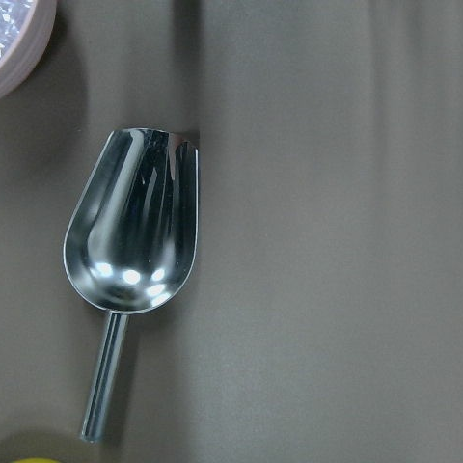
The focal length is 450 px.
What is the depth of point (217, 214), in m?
0.370
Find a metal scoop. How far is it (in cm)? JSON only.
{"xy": [132, 231], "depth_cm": 33.7}
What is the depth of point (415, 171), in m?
0.370
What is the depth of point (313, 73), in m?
0.365
